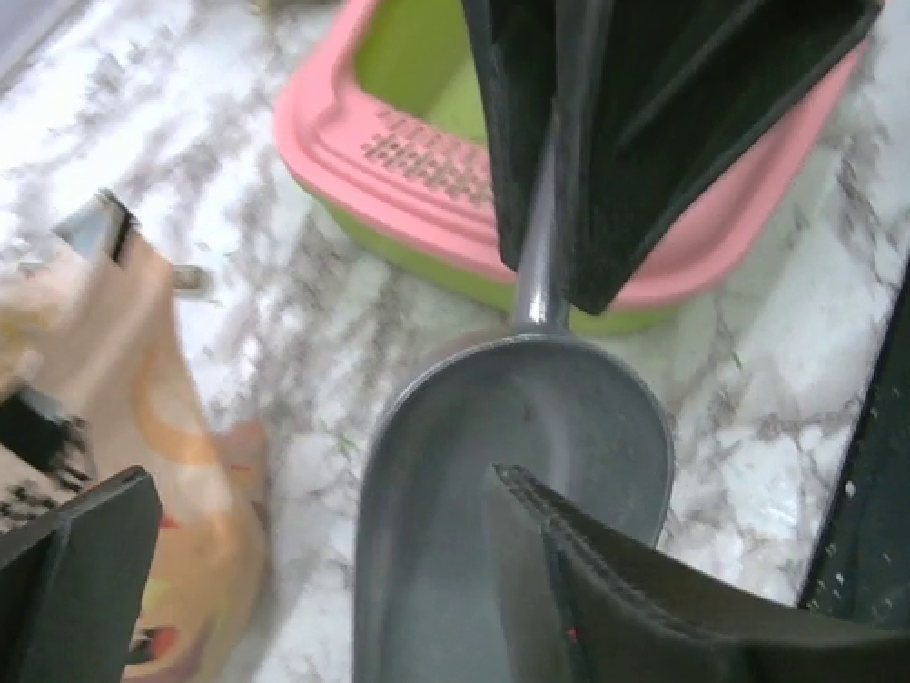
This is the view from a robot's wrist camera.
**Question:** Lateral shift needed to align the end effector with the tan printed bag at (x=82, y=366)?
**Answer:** To be in line with the tan printed bag at (x=82, y=366), the fingertips should slide 90 mm left.

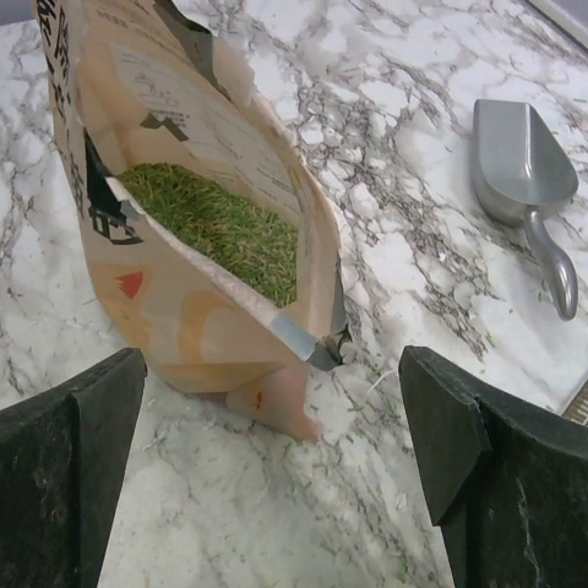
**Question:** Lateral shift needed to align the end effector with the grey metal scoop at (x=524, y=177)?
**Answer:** To be in line with the grey metal scoop at (x=524, y=177), the fingertips should slide 221 mm right.

